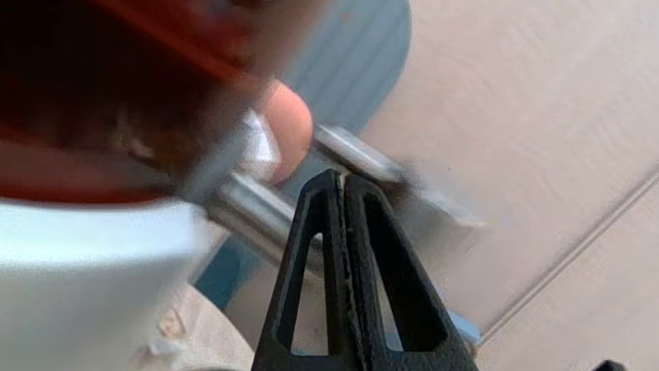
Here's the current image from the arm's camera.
- Depth estimate for the metal tap at (x=254, y=210), please.
(A) 228 millimeters (B) 145 millimeters
- (B) 145 millimeters
- Pixel (x=567, y=67): more than 470 millimeters from the lens or not?
(A) No (B) Yes
- (B) Yes
- What depth would a depth sensor at the camera report for pixel (x=575, y=41)?
(A) 832 millimeters (B) 140 millimeters (C) 253 millimeters (D) 459 millimeters
- (A) 832 millimeters
- Compute the norm of the vector from pixel (x=557, y=116) to the metal tap at (x=254, y=210).
(A) 815 millimeters (B) 1244 millimeters
- (A) 815 millimeters
- How far back from the lens is pixel (x=582, y=329)?
(A) 2581 millimeters (B) 956 millimeters (C) 1571 millimeters
- (B) 956 millimeters
- camera to pixel (x=178, y=217) distance pls
(A) 72 millimeters (B) 139 millimeters
- (B) 139 millimeters
